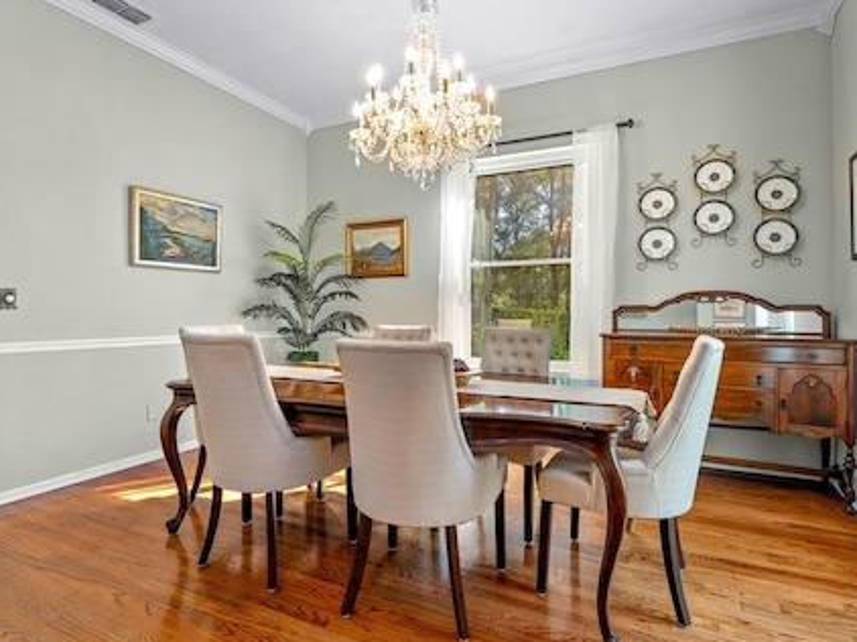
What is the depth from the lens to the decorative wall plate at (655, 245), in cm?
368.6
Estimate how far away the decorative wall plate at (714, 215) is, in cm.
354.1
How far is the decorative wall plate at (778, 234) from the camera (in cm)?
338.5
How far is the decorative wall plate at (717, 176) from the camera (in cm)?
354.7
